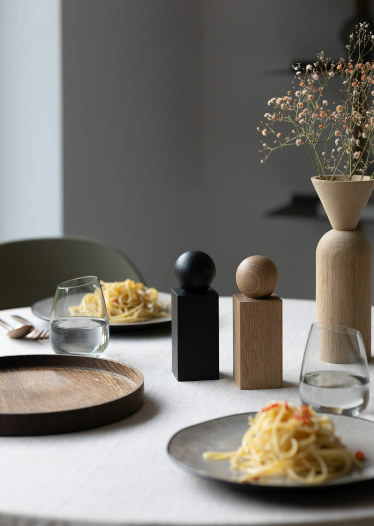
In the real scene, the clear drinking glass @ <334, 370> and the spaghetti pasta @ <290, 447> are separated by 0.5ft, point to point.
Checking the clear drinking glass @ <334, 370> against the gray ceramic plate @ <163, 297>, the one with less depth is the clear drinking glass.
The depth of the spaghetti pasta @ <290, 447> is 3.5ft.
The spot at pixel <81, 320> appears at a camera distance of 4.8ft.
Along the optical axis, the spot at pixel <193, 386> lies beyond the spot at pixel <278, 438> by 1.0ft.
